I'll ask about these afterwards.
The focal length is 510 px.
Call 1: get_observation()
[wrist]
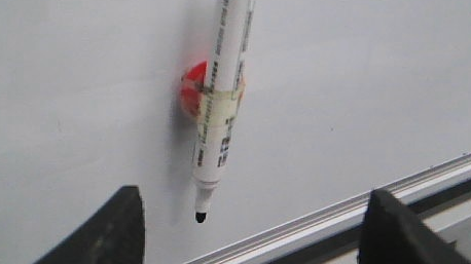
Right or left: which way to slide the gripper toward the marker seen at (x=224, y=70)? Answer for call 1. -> left
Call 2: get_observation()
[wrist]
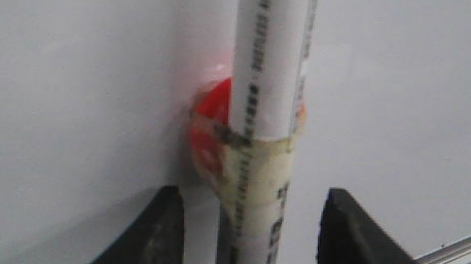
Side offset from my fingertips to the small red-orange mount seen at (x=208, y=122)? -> left: 0.9 cm
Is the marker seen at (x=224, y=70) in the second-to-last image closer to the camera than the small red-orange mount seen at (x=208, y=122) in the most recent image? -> no
